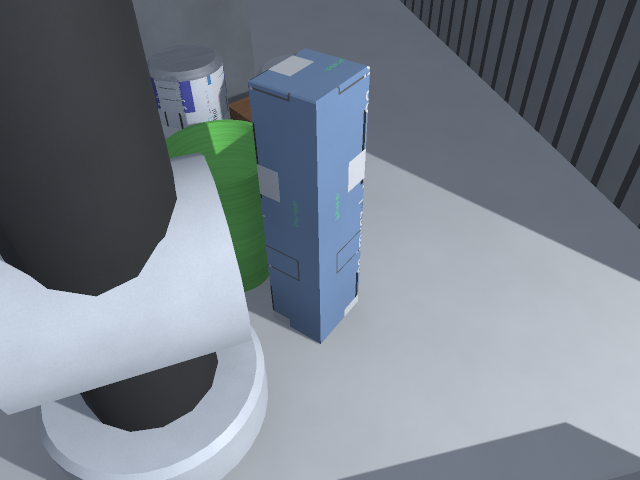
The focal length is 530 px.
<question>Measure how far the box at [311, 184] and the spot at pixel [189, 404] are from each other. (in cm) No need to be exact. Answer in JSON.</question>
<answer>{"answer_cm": 13}</answer>
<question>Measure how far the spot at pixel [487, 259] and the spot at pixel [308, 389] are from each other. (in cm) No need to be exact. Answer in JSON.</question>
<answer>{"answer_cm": 18}</answer>
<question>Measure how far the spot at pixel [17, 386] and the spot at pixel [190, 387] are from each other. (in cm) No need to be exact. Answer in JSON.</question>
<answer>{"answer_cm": 8}</answer>
